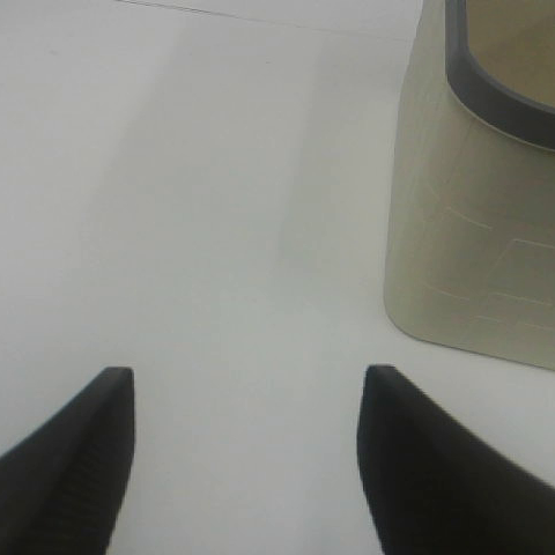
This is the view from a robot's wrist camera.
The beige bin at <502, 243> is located 25 cm from the end effector's fingertips.
